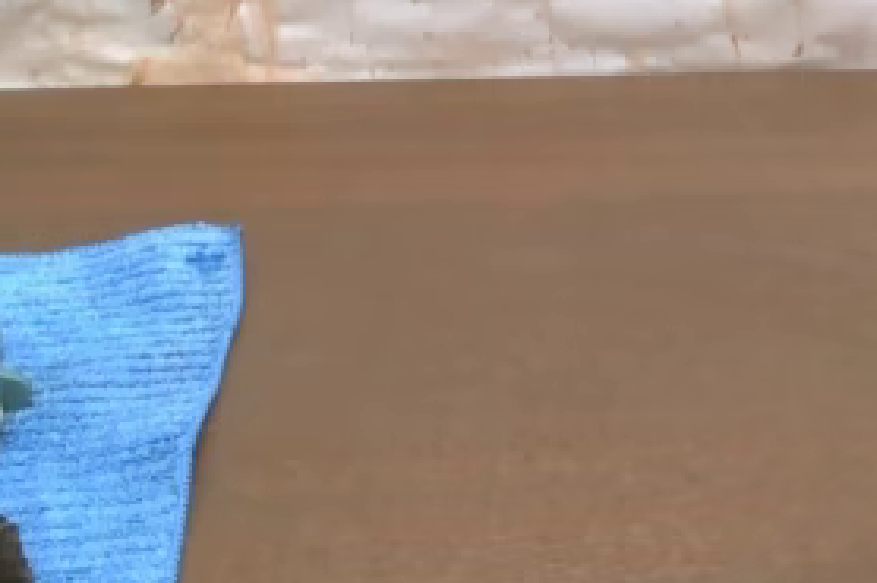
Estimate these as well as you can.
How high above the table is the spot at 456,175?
0.0 inches.
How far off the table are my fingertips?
6.8 inches.
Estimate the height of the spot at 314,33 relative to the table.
1.1 inches.
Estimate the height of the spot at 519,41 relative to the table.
0.8 inches.
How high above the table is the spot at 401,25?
1.2 inches.
